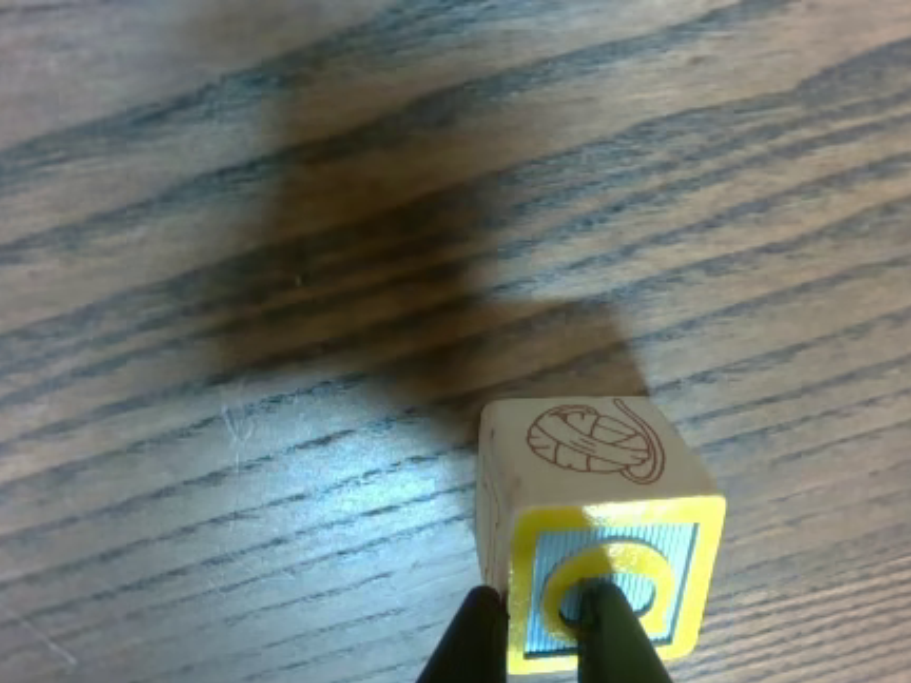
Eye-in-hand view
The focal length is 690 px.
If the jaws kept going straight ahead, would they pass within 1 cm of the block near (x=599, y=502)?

No.

